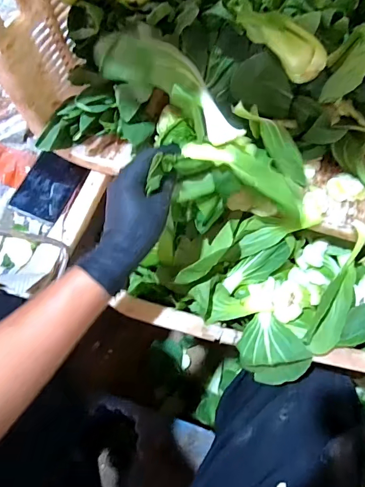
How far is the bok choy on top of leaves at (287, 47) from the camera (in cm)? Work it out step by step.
Opposite edges: (242, 11), (312, 80)
Actual size ≈ 10.9 cm
Apparent size = √((312 − 242)² + (80 − 11)²) = 98 px
Focal length ≈ 370 px
Distance from the camera = focal length × actual size / apparent size = 370 × 10.9 / 98 = 41.2 cm
